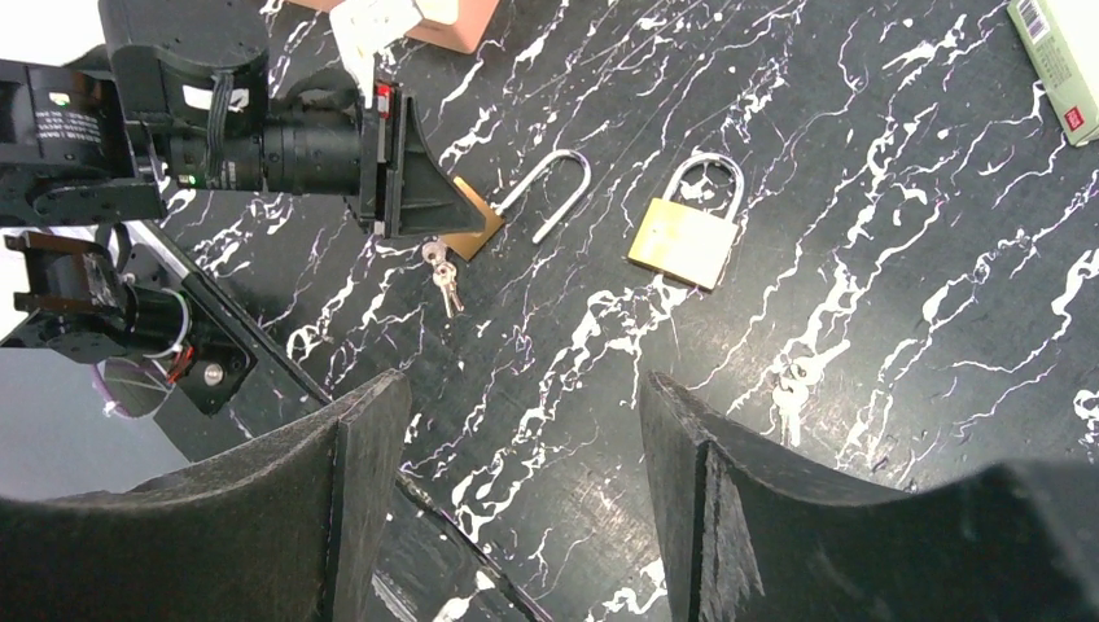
Prompt: what is distance between the brass padlock located at (684,240) and the small silver key located at (445,277)
Response: Straight line: 197 mm.

Prompt: What's the brass padlock located at (684,240)'s width?
Response: roughly 63 mm

